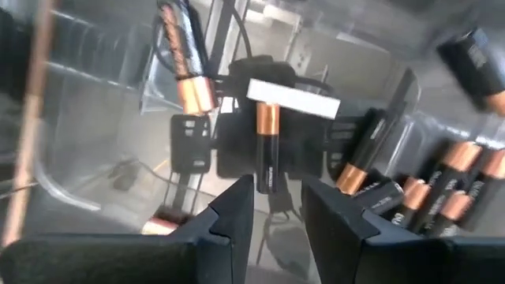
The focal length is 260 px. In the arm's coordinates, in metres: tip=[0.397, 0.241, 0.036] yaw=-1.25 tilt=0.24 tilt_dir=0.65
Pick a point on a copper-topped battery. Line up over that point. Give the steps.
Copper-topped battery: at (463, 153)
Going straight down, the gripper lands at: (277, 177)
Gap right in the image ≈ 0.088 m
Gap up in the image ≈ 0.013 m
Image right, in the arm's axes = (cos(yaw), sin(yaw)) = (cos(-1.25), sin(-1.25)) = (0.315, -0.949)
Image up, in the arm's axes = (-sin(yaw), cos(yaw)) = (0.949, 0.315)
Move = gap right * image right + gap up * image up = 0.088 * (0.315, -0.949) + 0.013 * (0.949, 0.315) = (0.040, -0.079) m
Goal = tip + move = (0.397, 0.241) + (0.040, -0.079) = (0.437, 0.162) m
Length of the move = sqrt(0.040^2 + (-0.079)^2) = 0.089 m
Lined up before moving (within 0.02 m)? 0.089 >= 0.02, so no
